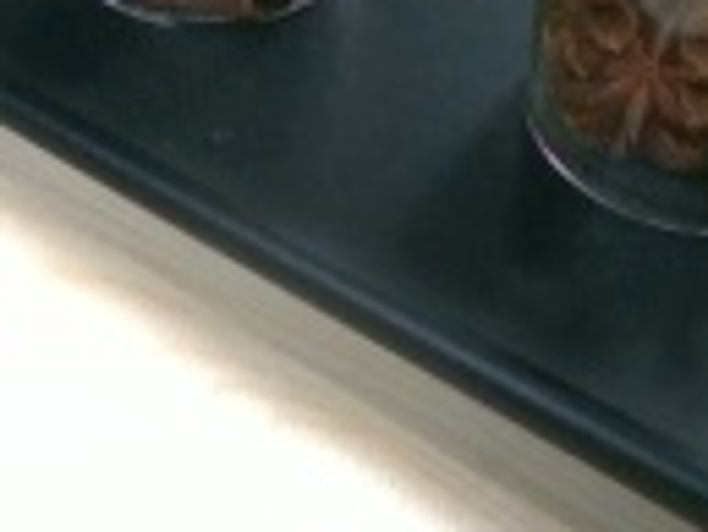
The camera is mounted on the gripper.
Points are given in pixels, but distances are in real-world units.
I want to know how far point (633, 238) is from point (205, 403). About 78 millimetres.
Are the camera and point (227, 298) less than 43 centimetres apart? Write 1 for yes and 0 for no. 1
